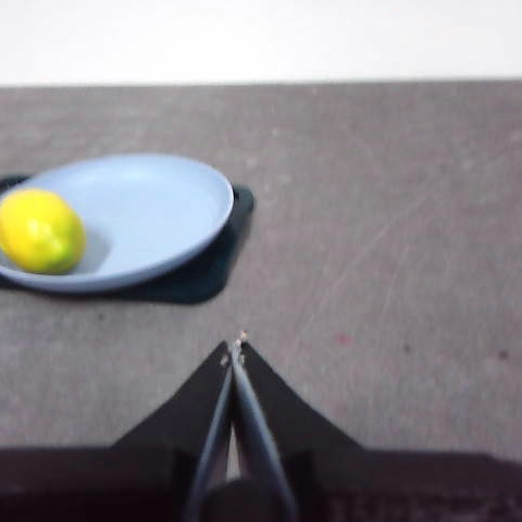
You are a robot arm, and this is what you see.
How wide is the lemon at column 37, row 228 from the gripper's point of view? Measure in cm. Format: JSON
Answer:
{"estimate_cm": 6.5}
